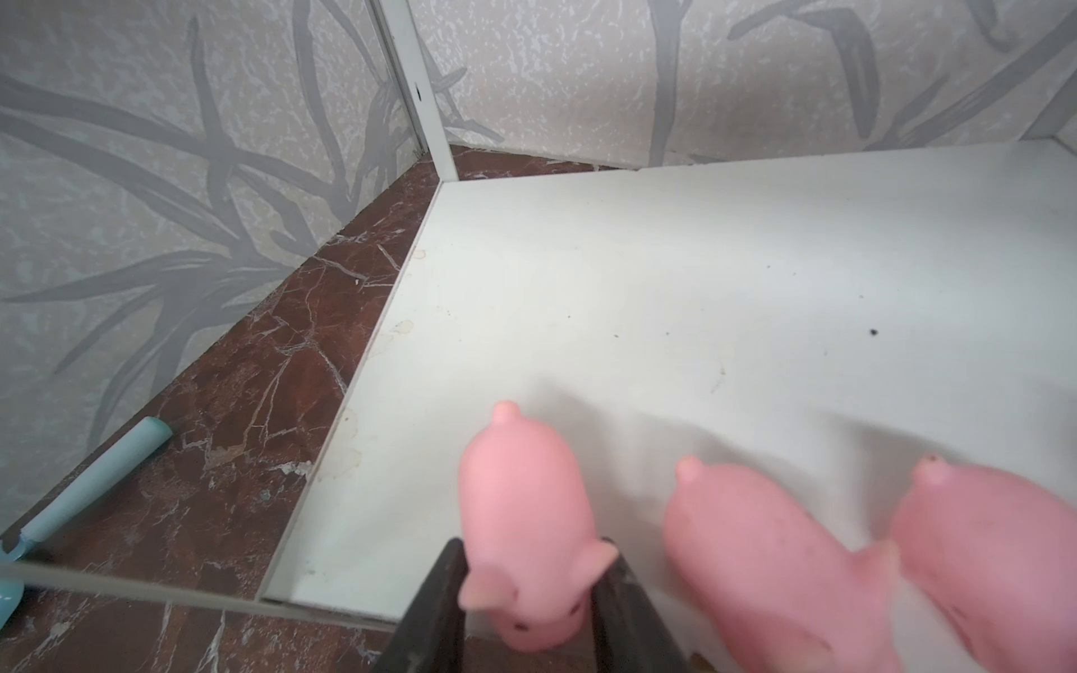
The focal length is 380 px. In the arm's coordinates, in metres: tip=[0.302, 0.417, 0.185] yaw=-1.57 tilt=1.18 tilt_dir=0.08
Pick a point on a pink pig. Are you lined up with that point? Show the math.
Pink pig: at (536, 552)
Going straight down, the gripper lands at: (520, 555)
Gap right in the picture ≈ 0.006 m
Gap up in the picture ≈ -0.003 m
Picture right, in the arm's axes = (cos(yaw), sin(yaw)) = (cos(-1.57), sin(-1.57)) = (0.001, -1.000)
Picture up, in the arm's axes = (-sin(yaw), cos(yaw)) = (1.000, 0.001)
Move = gap right × picture right + gap up × picture up = 0.006 × (0.001, -1.000) + (-0.003) × (1.000, 0.001) = (-0.003, -0.006) m
Goal = tip + move = (0.302, 0.417) + (-0.003, -0.006) = (0.299, 0.411) m
Distance to move = √((-0.003)² + (-0.006)²) = 0.007 m
Lined up (within 0.02 m)? 0.007 < 0.02, so yes
